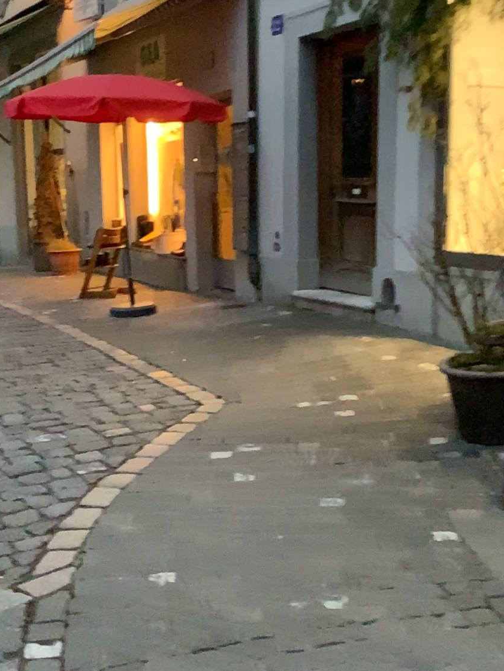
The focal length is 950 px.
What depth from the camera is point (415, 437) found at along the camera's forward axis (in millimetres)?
4686

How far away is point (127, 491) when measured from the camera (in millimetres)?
4013

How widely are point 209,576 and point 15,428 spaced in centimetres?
216

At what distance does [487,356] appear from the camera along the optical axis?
423 centimetres

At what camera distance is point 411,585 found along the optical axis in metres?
3.03

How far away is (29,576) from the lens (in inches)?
127

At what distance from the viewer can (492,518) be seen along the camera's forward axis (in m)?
3.64

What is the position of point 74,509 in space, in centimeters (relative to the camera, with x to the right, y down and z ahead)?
(-70, 69, 383)

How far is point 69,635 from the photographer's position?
2.81 m

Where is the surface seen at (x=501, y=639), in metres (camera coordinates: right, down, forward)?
(0.70, 0.85, 2.67)

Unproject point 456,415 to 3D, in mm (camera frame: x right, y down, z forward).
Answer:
(979, 383, 4535)

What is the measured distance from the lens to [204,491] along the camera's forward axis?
157 inches

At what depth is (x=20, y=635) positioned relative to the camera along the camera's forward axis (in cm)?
282
